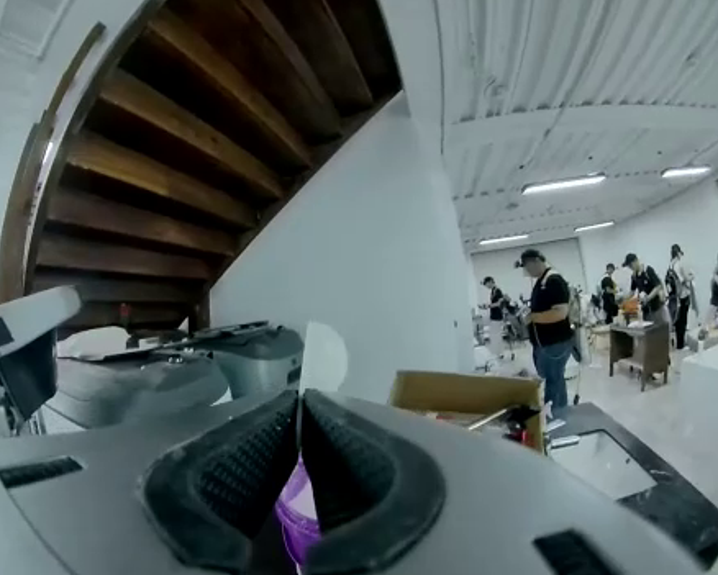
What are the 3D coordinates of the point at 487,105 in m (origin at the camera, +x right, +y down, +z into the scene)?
(1.135, -1.451, 1.707)

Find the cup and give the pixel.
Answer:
(295, 513)

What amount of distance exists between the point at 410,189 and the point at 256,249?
111.0 centimetres

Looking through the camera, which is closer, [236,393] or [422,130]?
[236,393]

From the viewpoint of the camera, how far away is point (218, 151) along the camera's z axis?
0.932 metres

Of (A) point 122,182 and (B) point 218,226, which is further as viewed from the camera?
(B) point 218,226

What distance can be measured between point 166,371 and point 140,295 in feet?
4.175

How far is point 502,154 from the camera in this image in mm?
2426

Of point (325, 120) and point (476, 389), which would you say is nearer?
point (476, 389)

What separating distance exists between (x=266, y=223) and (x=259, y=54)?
1038 millimetres

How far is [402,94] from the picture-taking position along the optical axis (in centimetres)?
139.6

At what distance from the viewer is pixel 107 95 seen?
40.0cm

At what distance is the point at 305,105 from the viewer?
3.577ft

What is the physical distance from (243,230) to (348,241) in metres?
0.758

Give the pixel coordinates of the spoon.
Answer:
(323, 353)

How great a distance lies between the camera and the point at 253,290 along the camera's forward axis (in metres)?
1.652

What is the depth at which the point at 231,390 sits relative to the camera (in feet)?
3.236

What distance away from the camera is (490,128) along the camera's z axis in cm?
193.9

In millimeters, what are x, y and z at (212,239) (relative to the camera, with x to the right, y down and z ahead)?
(-953, -310, 1411)
